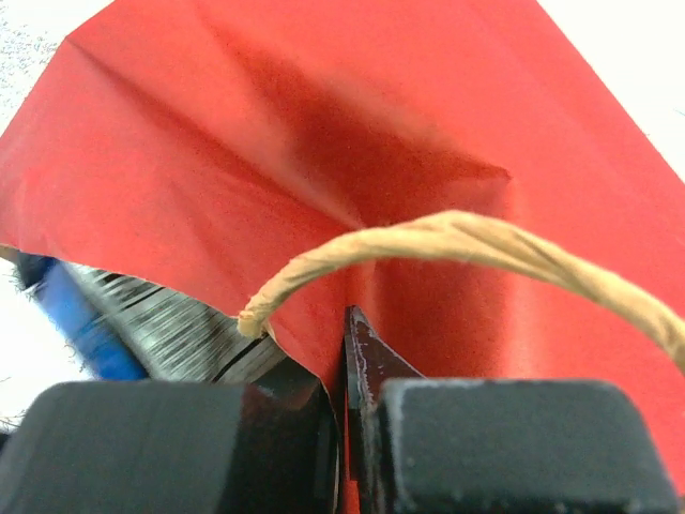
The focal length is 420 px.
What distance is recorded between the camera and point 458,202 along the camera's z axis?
0.650ft

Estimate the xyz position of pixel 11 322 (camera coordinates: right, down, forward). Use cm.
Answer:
(-21.4, 3.9, 26.0)

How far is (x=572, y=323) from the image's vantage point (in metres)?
0.208

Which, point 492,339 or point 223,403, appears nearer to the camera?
point 223,403

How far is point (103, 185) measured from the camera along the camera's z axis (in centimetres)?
14.0

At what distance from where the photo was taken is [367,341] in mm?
105

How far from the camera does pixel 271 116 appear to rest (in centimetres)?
17.5

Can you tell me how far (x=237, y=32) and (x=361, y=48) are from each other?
54mm

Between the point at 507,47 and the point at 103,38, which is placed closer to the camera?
the point at 103,38

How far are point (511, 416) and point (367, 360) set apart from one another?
6.1 centimetres

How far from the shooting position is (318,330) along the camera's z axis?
11.2cm

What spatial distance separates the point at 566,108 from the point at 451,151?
81mm

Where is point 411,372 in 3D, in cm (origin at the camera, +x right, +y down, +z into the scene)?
(1.3, 2.3, 8.6)

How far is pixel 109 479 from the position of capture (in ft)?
0.095

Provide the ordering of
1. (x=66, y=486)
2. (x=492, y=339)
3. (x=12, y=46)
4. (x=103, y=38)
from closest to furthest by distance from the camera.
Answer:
1. (x=66, y=486)
2. (x=103, y=38)
3. (x=492, y=339)
4. (x=12, y=46)

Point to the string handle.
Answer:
(460, 238)

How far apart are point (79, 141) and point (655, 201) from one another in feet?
0.910

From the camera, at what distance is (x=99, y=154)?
0.144 meters
